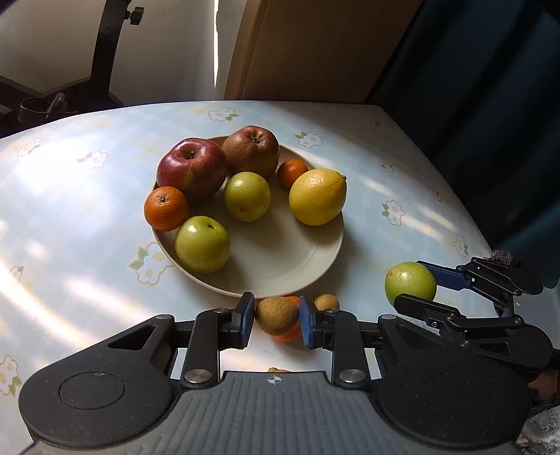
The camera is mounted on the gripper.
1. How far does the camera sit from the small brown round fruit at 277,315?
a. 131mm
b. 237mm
a
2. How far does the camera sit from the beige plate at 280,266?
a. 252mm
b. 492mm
a
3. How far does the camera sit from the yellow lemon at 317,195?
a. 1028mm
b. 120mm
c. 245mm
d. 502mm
c
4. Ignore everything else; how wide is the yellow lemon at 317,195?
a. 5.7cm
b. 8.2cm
a
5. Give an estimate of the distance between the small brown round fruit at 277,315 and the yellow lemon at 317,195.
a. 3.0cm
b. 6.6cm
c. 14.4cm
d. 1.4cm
c
